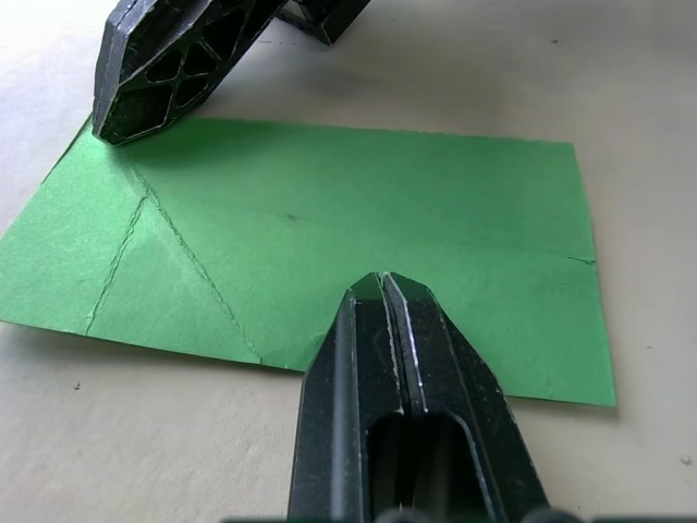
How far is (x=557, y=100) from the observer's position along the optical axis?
0.133 meters

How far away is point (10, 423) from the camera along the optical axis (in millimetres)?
91

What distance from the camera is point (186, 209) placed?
11.1 centimetres

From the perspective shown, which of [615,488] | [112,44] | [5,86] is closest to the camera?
[615,488]

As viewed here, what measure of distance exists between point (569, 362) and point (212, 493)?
8.0 centimetres

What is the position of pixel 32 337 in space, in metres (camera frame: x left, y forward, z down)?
(0.074, 0.098, 0.018)

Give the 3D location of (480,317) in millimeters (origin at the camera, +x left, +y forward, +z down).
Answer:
(-30, 98, 13)

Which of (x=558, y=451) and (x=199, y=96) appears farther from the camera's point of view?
(x=199, y=96)

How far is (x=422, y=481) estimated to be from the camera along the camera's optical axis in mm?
61

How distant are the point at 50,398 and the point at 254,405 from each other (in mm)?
46

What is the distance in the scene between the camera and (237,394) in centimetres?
9.2

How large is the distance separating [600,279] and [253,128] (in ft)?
0.340

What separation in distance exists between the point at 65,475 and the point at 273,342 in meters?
0.049

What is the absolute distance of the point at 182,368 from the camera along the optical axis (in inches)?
3.70

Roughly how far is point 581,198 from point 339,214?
0.213 ft

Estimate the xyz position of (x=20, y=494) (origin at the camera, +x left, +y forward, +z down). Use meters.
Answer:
(0.066, 0.084, 0.047)

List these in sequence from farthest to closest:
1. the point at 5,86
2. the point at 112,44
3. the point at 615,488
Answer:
the point at 5,86 → the point at 112,44 → the point at 615,488

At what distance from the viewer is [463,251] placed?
107 mm

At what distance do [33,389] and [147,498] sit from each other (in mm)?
37

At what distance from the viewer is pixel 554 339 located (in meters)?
0.096

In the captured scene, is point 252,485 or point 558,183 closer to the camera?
point 252,485

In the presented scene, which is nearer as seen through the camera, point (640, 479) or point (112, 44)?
point (640, 479)

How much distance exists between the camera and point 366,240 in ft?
0.355
